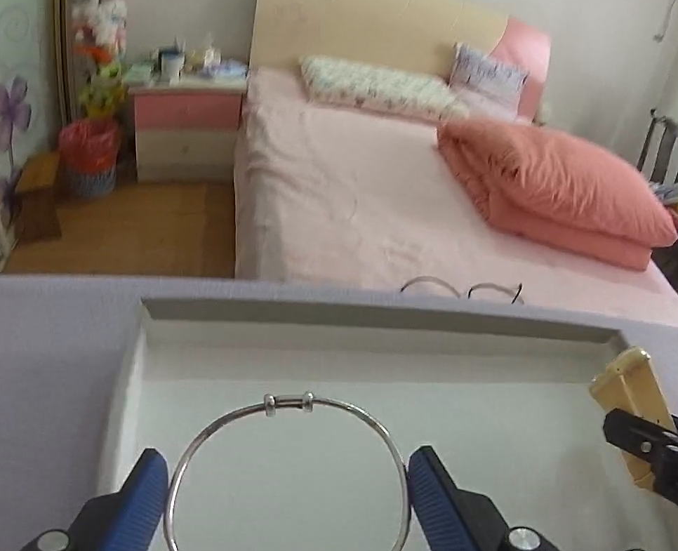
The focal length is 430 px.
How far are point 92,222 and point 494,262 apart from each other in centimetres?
138.7

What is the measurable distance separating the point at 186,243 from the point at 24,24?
114.1cm

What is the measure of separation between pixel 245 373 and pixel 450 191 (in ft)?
3.60

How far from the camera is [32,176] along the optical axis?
1.27 m

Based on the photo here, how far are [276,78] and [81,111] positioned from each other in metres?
0.92

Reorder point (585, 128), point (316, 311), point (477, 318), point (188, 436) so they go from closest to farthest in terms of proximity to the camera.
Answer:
point (188, 436) → point (316, 311) → point (477, 318) → point (585, 128)

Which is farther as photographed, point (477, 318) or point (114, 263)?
point (114, 263)

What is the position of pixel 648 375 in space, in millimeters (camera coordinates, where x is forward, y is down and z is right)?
(201, 48, 185)

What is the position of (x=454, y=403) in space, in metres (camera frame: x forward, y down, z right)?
(0.231, 0.070, 0.067)

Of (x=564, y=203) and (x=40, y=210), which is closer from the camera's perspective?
(x=564, y=203)

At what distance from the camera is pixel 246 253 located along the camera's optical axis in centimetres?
102.2

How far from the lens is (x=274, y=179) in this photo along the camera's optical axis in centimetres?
103.8

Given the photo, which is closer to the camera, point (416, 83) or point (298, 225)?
point (298, 225)

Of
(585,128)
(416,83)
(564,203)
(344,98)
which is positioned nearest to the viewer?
(564,203)

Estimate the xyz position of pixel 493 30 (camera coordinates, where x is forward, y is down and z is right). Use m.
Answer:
(1.812, -1.247, 0.788)

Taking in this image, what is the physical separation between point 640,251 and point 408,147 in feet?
2.73

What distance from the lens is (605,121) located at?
7.515 feet

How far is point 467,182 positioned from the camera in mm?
1242

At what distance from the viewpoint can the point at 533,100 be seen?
6.702 feet

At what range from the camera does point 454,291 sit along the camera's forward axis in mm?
833

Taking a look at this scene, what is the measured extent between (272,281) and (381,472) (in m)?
0.61

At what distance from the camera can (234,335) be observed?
21.6 centimetres

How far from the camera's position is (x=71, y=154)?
4.674ft
